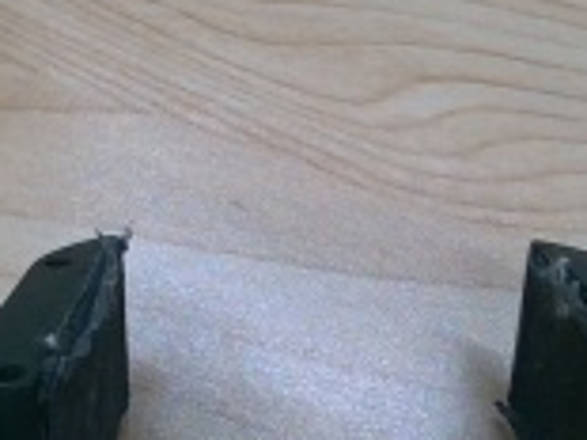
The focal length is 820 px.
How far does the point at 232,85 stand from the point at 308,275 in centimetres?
3.7

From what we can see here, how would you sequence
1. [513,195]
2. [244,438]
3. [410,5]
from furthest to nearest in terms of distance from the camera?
[410,5]
[513,195]
[244,438]

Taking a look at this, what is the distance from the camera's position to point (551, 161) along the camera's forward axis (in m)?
0.133

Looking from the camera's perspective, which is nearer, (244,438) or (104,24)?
(244,438)

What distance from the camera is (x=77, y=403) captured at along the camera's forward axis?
7.5 centimetres

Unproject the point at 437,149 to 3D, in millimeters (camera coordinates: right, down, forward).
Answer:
(23, -11, 133)

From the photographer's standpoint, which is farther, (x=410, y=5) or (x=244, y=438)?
(x=410, y=5)

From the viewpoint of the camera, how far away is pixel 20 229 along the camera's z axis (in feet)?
0.395

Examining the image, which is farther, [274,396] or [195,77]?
[195,77]

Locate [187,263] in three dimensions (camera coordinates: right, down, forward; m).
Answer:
(-0.016, 0.006, 0.119)

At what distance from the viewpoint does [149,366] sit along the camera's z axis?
0.360 feet

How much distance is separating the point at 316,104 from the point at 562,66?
4.3cm

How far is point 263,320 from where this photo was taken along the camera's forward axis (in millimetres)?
114

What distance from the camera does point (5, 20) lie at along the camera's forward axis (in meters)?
0.143

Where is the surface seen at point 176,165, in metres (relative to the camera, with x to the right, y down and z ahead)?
(-0.018, -0.008, 0.128)

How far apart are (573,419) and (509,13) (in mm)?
88

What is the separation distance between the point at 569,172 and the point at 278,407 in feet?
0.198

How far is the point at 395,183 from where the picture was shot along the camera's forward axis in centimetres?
12.8

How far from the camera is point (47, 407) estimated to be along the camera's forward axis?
0.066m

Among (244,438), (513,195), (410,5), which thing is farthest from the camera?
(410,5)

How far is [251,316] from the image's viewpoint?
0.377 feet

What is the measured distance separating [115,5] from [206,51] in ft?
0.064

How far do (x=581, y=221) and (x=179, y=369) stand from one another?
0.211ft
